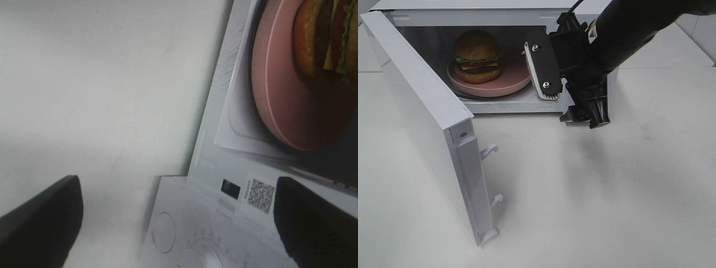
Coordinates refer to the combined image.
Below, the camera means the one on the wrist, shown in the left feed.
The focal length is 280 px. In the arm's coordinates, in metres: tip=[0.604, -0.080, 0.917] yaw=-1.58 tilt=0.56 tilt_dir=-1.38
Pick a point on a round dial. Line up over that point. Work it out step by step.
Round dial: pixel (163, 232)
Going straight down, the gripper lands at: (80, 118)
Gap right in the picture: about 0.061 m
Gap up in the picture: about -0.116 m
Picture right, in the arm's axes = (cos(yaw), sin(yaw)) = (cos(-1.58), sin(-1.58)) = (-0.009, -1.000)
Picture up, in the arm's axes = (-sin(yaw), cos(yaw)) = (1.000, -0.009)
Move = gap right * picture right + gap up * picture up = 0.061 * (-0.009, -1.000) + (-0.116) * (1.000, -0.009) = (-0.117, -0.060) m
Goal = tip + move = (0.604, -0.080) + (-0.117, -0.060) = (0.487, -0.140) m
Distance to move = sqrt((-0.117)^2 + (-0.060)^2) = 0.131 m
Lined up before moving (within 0.02 m)? 0.131 >= 0.02, so no
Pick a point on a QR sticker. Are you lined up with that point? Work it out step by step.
QR sticker: pixel (260, 195)
Going straight down, the gripper lands at: (80, 118)
Gap right in the picture: about 0.089 m
Gap up in the picture: about -0.040 m
Picture right, in the arm's axes = (cos(yaw), sin(yaw)) = (cos(-1.58), sin(-1.58)) = (-0.009, -1.000)
Picture up, in the arm's axes = (-sin(yaw), cos(yaw)) = (1.000, -0.009)
Move = gap right * picture right + gap up * picture up = 0.089 * (-0.009, -1.000) + (-0.040) * (1.000, -0.009) = (-0.041, -0.089) m
Goal = tip + move = (0.604, -0.080) + (-0.041, -0.089) = (0.563, -0.169) m
Distance to move = sqrt((-0.041)^2 + (-0.089)^2) = 0.098 m
Lined up (within 0.02 m)? 0.098 >= 0.02, so no
